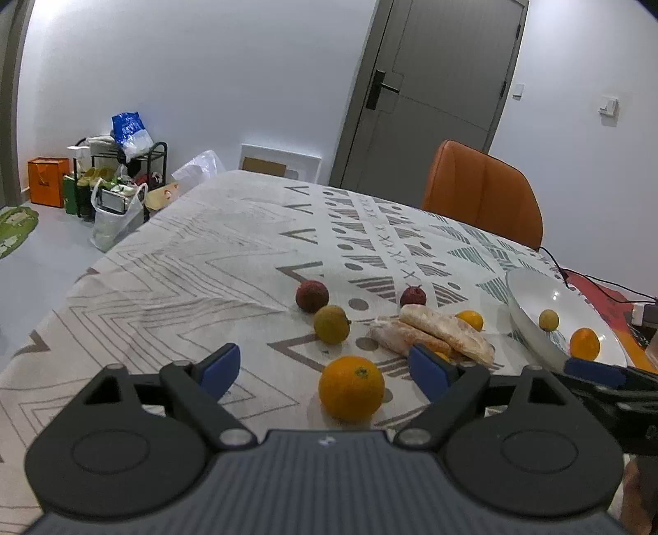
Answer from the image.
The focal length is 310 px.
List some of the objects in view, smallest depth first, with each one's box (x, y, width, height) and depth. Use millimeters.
- orange fruit: [318, 356, 67, 67]; 158 mm
- yellow-green round fruit: [313, 305, 37, 39]; 215 mm
- plastic-wrapped food: [370, 317, 84, 44]; 223 mm
- dark red round fruit: [296, 280, 33, 34]; 239 mm
- orange fruit: [456, 310, 28, 22]; 265 mm
- dark red round fruit: [400, 286, 27, 21]; 277 mm
- yellow-green round fruit: [538, 309, 21, 23]; 296 mm
- white bowl: [506, 269, 120, 103]; 344 mm
- brown leather chair: [422, 140, 121, 110]; 792 mm
- white plastic bag: [90, 181, 58, 71]; 1318 mm
- blue plastic package: [112, 112, 41, 50]; 1358 mm
- gray door: [341, 0, 186, 207]; 1376 mm
- white plastic bag: [172, 150, 54, 45]; 1474 mm
- black metal rack: [73, 138, 95, 79]; 1547 mm

